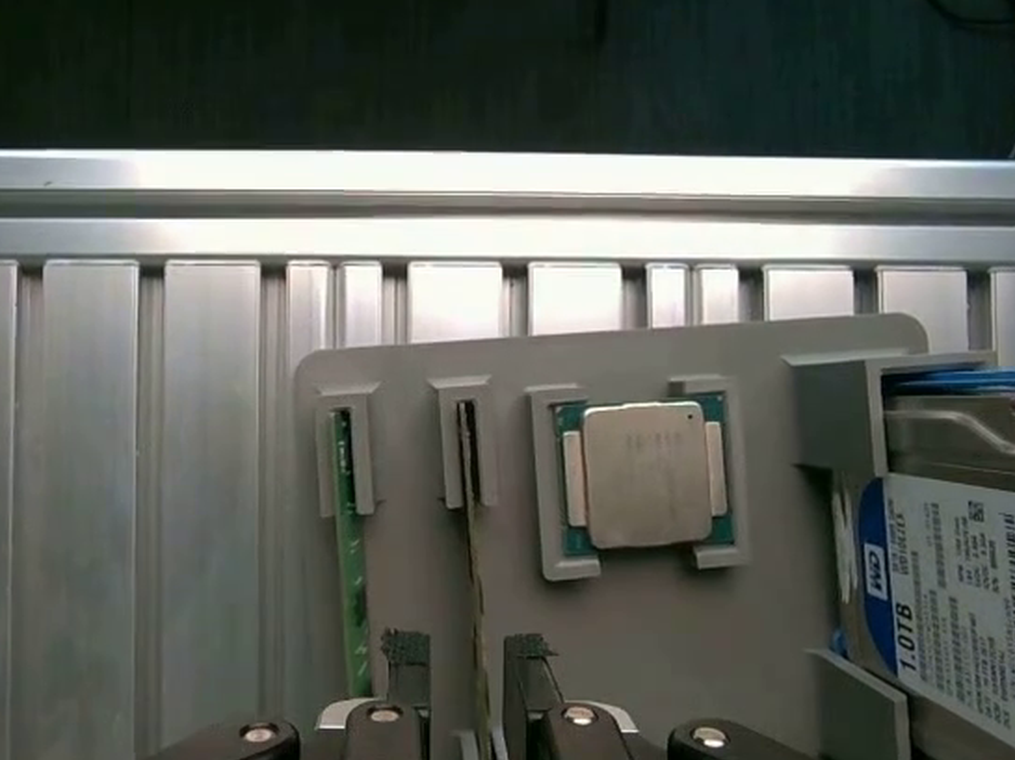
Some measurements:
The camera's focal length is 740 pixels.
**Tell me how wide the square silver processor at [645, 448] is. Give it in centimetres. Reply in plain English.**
The square silver processor at [645, 448] is roughly 3.7 centimetres across.

